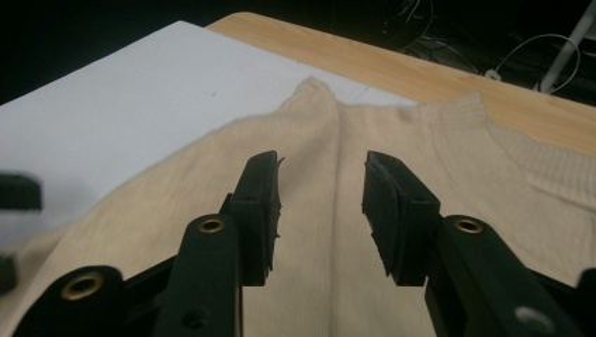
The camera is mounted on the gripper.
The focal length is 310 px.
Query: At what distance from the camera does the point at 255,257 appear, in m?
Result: About 0.076 meters.
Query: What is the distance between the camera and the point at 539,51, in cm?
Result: 128.4 centimeters from the camera.
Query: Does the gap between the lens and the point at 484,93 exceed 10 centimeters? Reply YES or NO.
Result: YES.
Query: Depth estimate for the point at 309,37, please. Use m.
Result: It's about 0.375 meters away.
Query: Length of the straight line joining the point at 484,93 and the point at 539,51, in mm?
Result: That's roughly 1385 millimeters.
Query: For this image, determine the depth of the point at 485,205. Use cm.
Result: 16.8 centimeters or so.
